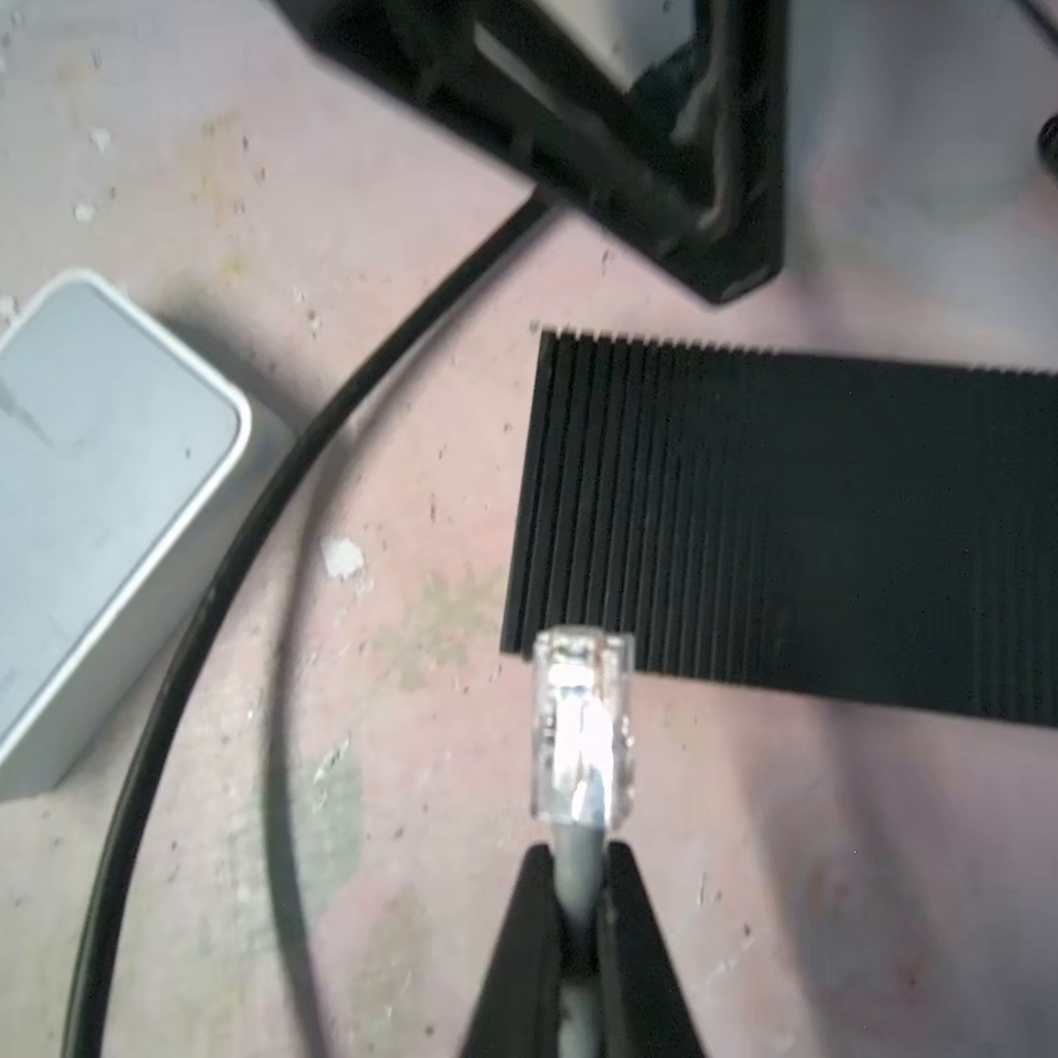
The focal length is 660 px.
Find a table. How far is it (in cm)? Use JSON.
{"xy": [1035, 852], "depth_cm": 13.9}
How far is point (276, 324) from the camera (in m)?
0.180
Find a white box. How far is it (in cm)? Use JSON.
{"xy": [16, 540], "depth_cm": 15.0}
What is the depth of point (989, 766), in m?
0.143
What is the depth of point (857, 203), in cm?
17.2
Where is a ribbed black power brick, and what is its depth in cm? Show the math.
Location: (881, 530)
Edges: (888, 705), (934, 365)
Size in pixels = sqrt((934 - 888)**2 + (705 - 365)**2) = 343 px
Physical size ~ 7.7 cm
Depth = focal length * physical size / size in pixels = 660 * 7.7 / 343 = 14.8 cm
